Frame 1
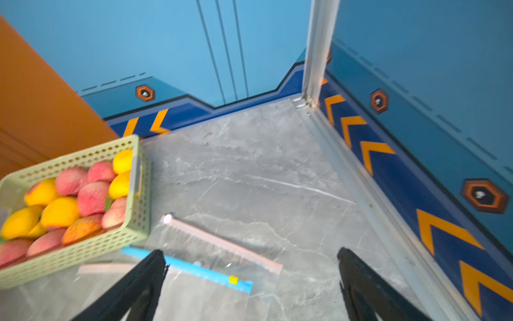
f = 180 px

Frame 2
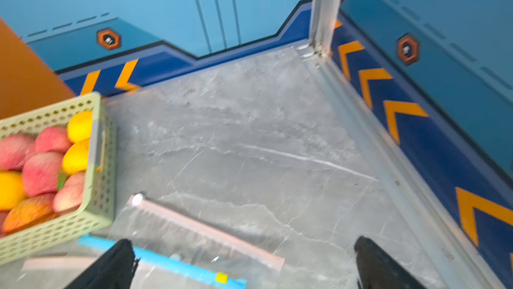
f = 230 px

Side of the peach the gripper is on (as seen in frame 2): right
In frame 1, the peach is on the left.
